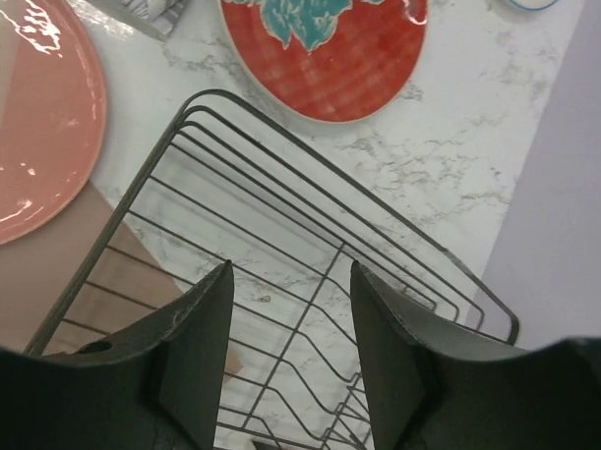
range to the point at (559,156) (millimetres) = 511
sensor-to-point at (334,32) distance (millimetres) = 357
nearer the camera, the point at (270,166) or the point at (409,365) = point at (409,365)
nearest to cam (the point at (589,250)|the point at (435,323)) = point at (435,323)
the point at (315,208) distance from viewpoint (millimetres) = 391
